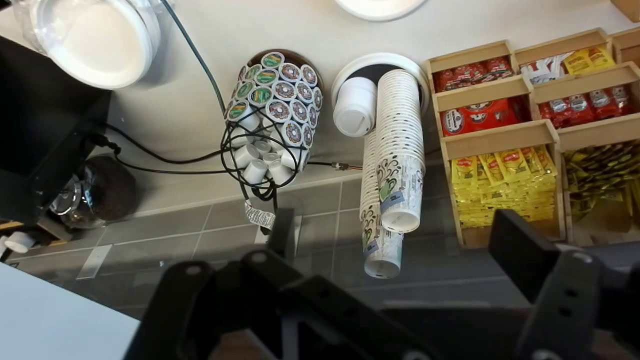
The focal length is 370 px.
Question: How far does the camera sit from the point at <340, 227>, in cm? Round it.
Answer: Approx. 88 centimetres

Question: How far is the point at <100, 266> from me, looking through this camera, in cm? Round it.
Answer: Approx. 109 centimetres

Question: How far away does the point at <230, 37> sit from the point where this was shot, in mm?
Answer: Approx. 792 millimetres

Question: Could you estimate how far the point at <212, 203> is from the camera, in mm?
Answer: Approx. 1108 millimetres

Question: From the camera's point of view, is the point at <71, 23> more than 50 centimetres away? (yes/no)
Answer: Yes

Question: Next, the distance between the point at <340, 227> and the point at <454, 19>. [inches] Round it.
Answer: Approx. 20 inches

